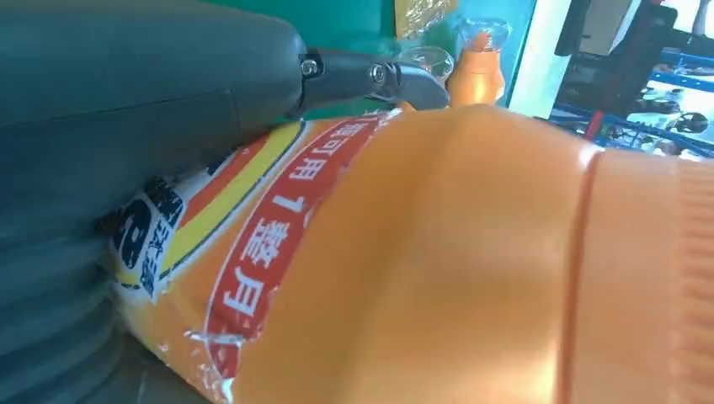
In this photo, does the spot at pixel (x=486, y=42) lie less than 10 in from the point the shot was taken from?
nope
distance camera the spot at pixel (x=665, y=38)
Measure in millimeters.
1172 mm
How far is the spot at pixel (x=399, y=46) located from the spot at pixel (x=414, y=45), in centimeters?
3.0 cm
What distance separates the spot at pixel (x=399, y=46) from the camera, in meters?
0.343 m
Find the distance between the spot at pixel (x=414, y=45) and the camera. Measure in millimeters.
365 mm
